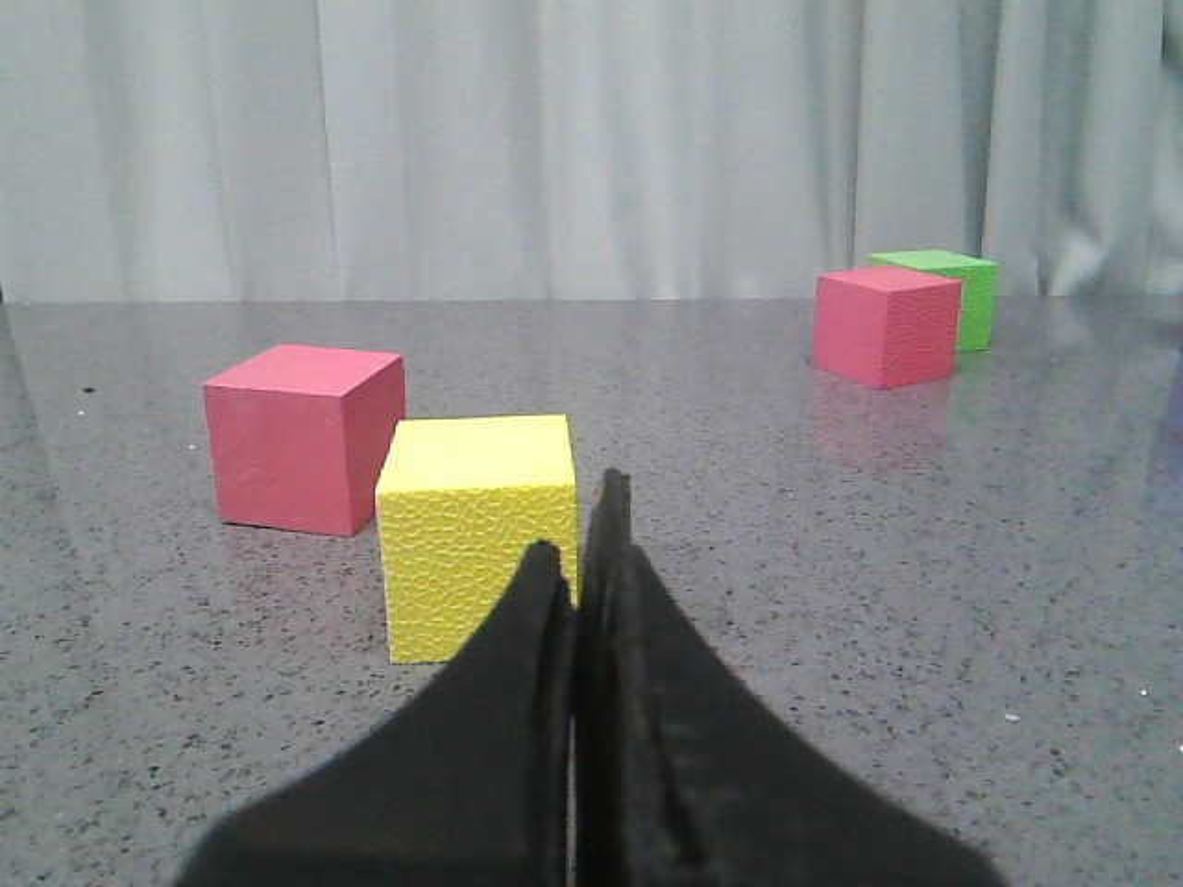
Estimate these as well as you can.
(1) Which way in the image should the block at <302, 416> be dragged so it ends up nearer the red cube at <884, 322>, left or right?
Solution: Right
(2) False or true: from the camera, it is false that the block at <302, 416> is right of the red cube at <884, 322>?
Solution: True
